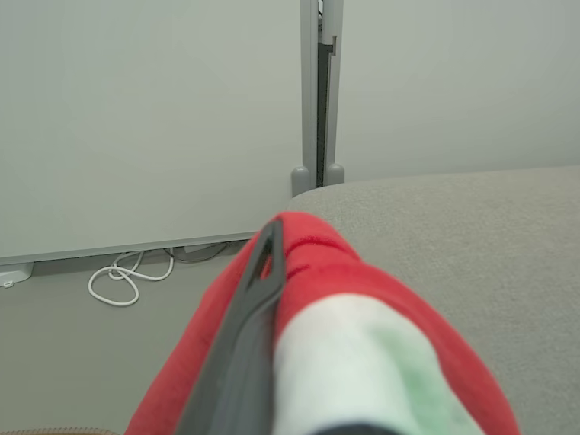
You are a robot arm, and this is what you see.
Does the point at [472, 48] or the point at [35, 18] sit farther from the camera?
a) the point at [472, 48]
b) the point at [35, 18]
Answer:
a
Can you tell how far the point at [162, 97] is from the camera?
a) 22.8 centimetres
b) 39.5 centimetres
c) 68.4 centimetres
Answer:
c
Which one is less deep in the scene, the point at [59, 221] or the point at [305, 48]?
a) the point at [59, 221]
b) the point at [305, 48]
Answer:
b
